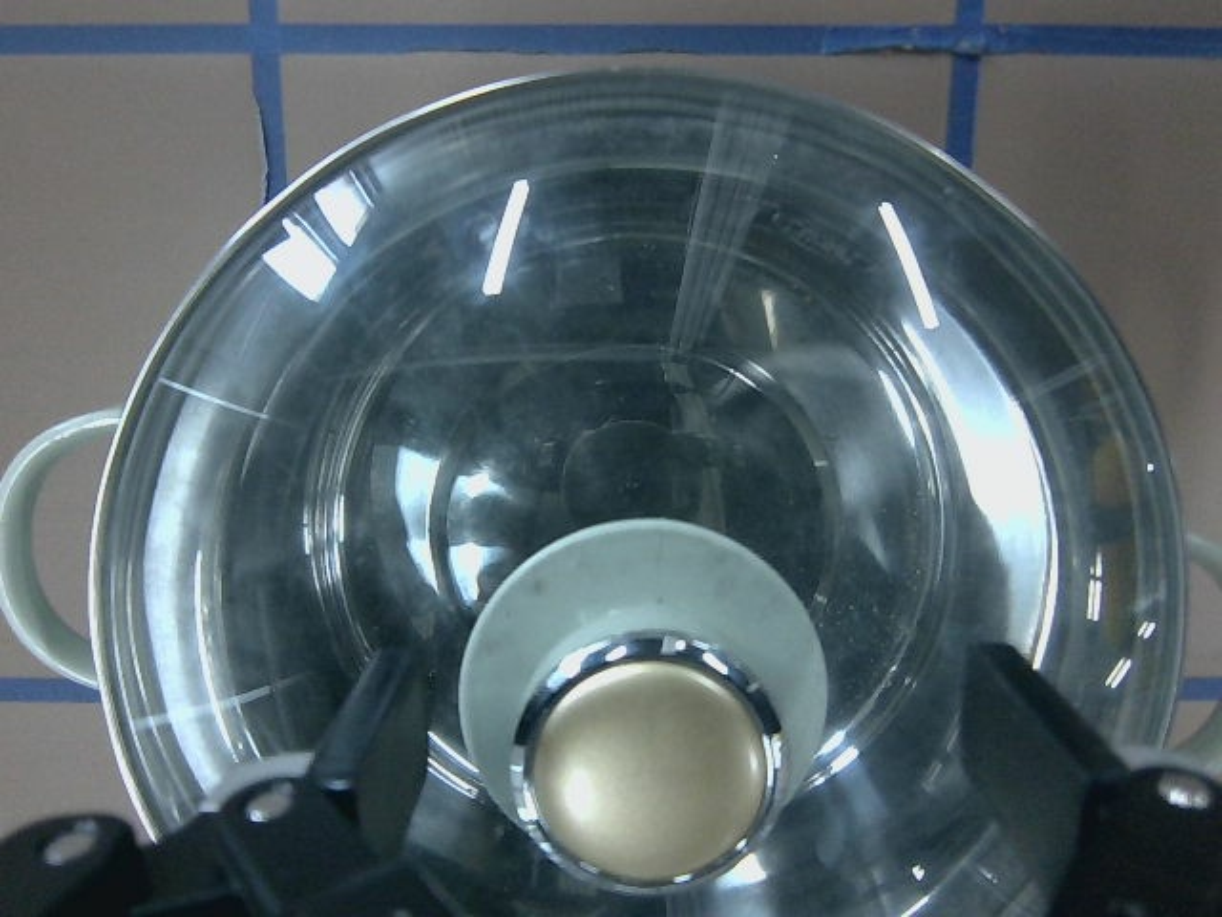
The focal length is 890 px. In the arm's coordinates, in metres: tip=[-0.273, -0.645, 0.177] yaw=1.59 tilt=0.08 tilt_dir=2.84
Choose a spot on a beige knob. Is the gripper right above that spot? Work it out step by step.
Beige knob: at (652, 763)
Where the gripper would land: (691, 672)
Gap right in the picture ≈ -0.007 m
Gap up in the picture ≈ -0.006 m
Picture right, in the arm's axes = (cos(yaw), sin(yaw)) = (cos(1.59), sin(1.59)) = (-0.019, 1.000)
Picture up, in the arm's axes = (-sin(yaw), cos(yaw)) = (-1.000, -0.019)
Move = gap right · picture right + gap up · picture up = -0.007 · (-0.019, 1.000) + (-0.006) · (-1.000, -0.019) = (0.006, -0.007) m
New position = tip + move = (-0.273, -0.645) + (0.006, -0.007) = (-0.267, -0.652) m
Distance to move = √(0.006² + (-0.007)²) = 0.009 m
Lined up (within 0.02 m)? 0.009 < 0.02, so yes
